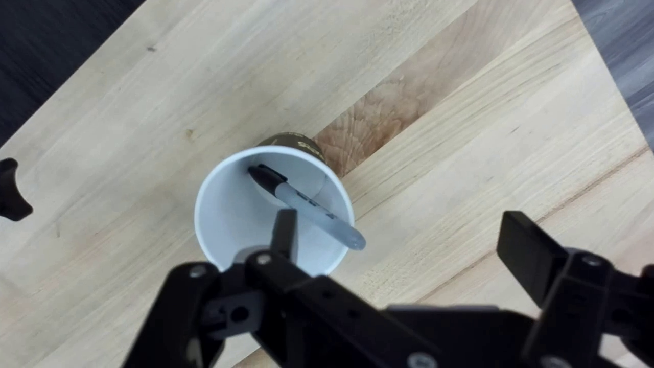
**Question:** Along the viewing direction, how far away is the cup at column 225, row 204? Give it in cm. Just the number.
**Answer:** 24.0

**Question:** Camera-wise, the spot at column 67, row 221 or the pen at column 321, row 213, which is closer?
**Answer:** pen at column 321, row 213

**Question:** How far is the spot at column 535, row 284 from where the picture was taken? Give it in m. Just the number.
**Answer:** 0.133

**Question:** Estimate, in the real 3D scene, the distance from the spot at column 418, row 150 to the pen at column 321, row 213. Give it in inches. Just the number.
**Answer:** 5.1

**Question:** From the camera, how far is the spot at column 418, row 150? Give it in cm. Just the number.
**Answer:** 30.9

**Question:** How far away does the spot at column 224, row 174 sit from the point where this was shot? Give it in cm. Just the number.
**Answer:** 22.3

